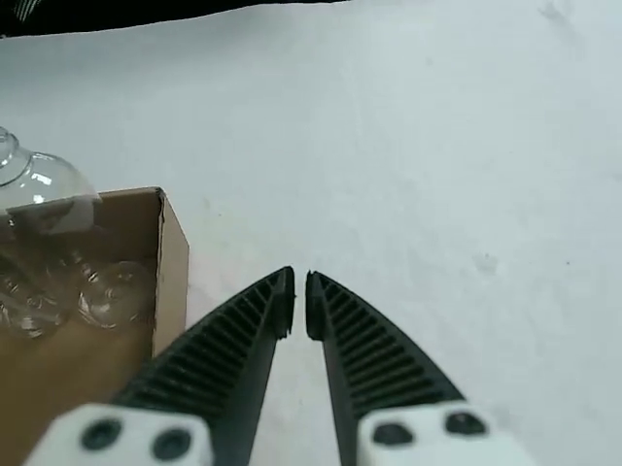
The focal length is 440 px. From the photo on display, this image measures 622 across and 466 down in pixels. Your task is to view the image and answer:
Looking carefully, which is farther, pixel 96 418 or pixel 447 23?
pixel 447 23

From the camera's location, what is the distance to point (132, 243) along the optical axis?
0.825 ft

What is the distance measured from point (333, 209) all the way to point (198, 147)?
122 mm

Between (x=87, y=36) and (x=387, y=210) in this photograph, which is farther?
(x=87, y=36)

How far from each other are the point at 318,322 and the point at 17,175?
122mm

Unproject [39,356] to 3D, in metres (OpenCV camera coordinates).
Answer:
(-0.148, 0.065, 0.231)

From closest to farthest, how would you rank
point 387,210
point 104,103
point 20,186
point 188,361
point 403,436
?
point 403,436
point 188,361
point 20,186
point 387,210
point 104,103

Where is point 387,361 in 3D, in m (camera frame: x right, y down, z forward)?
(0.015, 0.029, 0.097)

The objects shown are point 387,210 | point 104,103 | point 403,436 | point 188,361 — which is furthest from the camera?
point 104,103

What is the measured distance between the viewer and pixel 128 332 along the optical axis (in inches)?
9.43

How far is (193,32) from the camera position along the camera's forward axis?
44.8cm

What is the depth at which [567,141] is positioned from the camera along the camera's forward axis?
1.078ft

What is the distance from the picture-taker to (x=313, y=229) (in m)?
0.28

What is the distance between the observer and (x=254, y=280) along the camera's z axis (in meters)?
0.26

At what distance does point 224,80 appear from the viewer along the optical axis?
1.287 ft

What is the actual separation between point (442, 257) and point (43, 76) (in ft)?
1.28

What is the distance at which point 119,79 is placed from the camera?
15.67 inches

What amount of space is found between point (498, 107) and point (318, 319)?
0.30m

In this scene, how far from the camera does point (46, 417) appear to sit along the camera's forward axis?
211 mm

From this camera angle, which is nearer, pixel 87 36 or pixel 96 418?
pixel 96 418

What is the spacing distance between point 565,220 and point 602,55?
22.1 centimetres

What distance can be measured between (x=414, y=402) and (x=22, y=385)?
22.1 cm

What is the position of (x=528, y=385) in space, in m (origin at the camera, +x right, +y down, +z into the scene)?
(0.102, 0.075, 0.217)
